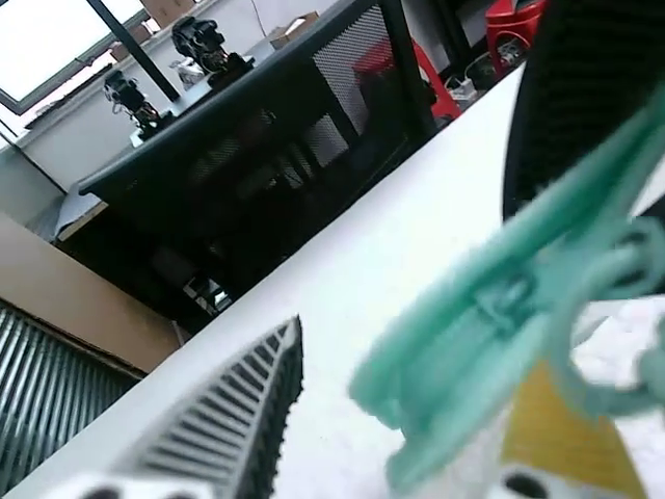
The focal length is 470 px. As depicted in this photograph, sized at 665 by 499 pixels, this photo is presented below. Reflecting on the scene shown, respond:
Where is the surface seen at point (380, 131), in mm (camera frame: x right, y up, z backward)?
(73, 180, -714)

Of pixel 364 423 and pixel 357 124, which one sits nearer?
pixel 364 423

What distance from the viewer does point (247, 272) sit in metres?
0.726

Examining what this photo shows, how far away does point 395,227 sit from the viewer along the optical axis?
0.484 metres

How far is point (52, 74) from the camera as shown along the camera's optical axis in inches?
69.04

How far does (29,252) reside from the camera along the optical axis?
1107mm

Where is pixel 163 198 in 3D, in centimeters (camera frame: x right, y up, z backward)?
(-20.7, 6.3, -57.5)

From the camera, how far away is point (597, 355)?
27.9 cm

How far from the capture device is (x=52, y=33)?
5.637ft

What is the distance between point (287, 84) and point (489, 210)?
0.952 feet

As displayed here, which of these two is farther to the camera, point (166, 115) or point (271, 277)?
point (166, 115)

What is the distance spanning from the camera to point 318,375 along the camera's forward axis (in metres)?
0.393

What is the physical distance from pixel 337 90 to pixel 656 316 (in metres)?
0.467

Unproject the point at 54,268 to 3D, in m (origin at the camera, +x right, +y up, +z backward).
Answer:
(-0.674, -0.047, -1.141)

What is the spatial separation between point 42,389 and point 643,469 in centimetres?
97.3

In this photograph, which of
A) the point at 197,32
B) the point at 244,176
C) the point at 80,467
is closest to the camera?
the point at 80,467

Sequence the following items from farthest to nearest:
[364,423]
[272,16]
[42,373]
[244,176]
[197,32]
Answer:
1. [272,16]
2. [197,32]
3. [42,373]
4. [244,176]
5. [364,423]

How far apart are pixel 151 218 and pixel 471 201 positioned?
39.1cm

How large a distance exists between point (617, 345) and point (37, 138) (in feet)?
6.288

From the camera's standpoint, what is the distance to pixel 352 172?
0.718 metres

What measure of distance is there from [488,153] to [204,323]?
1360mm

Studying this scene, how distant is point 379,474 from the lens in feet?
0.986

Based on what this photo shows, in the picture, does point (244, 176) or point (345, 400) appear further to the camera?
point (244, 176)
